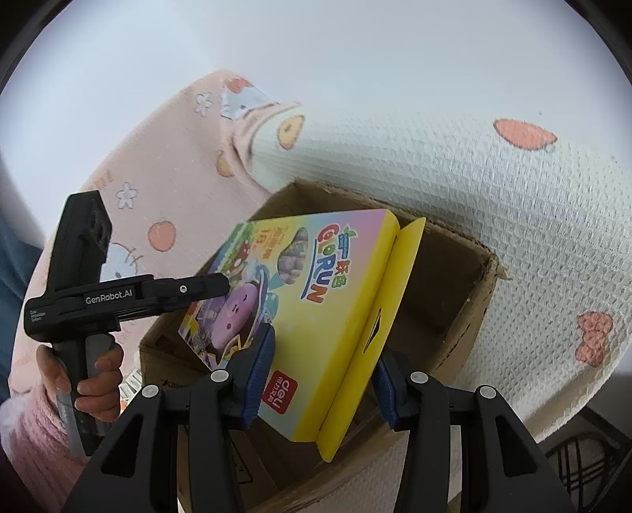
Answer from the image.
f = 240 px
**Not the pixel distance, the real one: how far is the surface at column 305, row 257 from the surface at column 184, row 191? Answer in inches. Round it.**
Around 16 inches.

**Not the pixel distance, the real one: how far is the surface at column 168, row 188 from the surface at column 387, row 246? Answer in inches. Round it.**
Around 19 inches.

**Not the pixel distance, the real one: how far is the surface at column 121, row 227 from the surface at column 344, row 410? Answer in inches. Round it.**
Around 22 inches.

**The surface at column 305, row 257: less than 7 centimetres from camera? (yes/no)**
No.

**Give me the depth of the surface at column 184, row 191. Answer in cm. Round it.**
Around 42 centimetres.

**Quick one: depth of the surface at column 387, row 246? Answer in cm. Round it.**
Around 11 centimetres.

